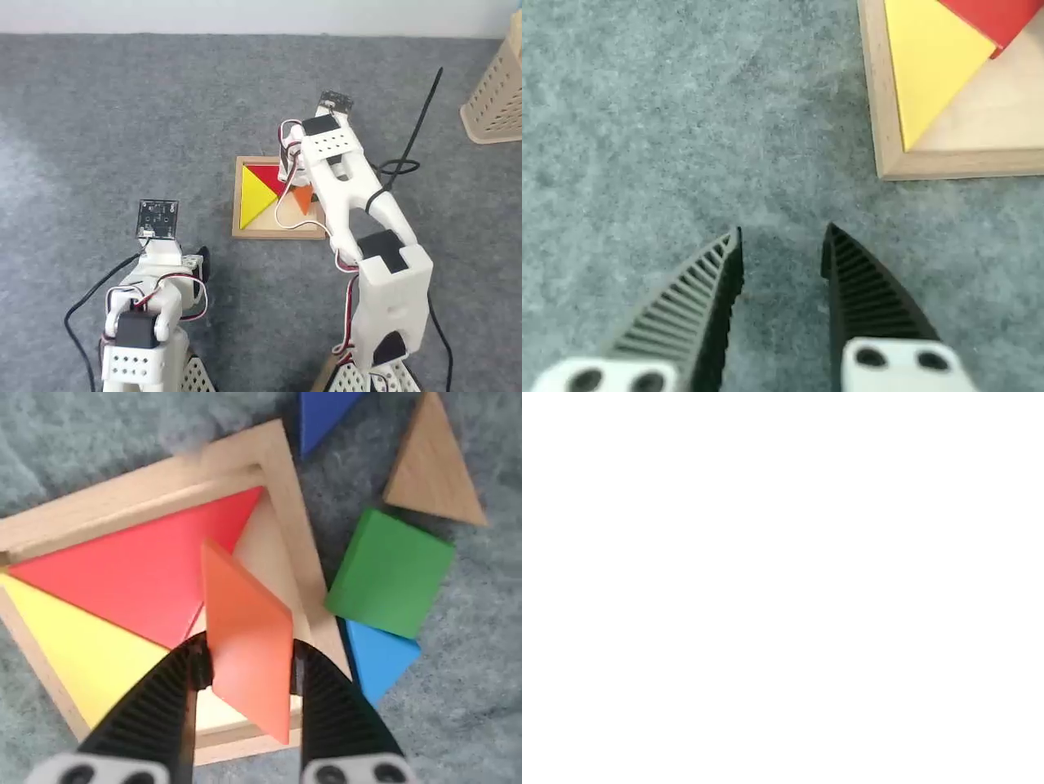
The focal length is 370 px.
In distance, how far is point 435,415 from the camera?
0.112 meters

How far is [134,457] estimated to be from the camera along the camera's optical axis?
13.0cm

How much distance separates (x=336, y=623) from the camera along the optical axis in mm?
142

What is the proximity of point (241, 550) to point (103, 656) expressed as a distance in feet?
0.239

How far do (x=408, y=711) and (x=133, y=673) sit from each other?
0.394 ft

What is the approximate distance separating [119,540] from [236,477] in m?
0.048

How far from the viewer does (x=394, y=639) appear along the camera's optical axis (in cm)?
14.1

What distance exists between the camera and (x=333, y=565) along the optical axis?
0.139m

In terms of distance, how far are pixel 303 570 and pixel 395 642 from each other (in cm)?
4.6

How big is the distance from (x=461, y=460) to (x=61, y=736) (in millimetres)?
217

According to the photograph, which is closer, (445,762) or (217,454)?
(217,454)

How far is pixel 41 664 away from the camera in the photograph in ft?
0.524

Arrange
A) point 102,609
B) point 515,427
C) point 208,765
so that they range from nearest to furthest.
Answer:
point 515,427 < point 102,609 < point 208,765

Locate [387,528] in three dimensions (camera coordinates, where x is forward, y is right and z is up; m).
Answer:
(0.121, 0.042, 0.018)

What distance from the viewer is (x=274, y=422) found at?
112 millimetres

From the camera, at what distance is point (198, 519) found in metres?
0.127

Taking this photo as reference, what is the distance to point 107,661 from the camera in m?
0.153

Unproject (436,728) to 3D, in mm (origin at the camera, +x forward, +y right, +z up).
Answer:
(166, 80, -65)

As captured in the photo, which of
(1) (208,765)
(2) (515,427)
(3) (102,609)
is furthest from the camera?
(1) (208,765)

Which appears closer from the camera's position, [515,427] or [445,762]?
[515,427]

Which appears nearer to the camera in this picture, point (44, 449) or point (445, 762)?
point (44, 449)

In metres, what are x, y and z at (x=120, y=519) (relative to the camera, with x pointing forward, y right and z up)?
(0.133, -0.049, 0.023)

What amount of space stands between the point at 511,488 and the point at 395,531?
0.134ft
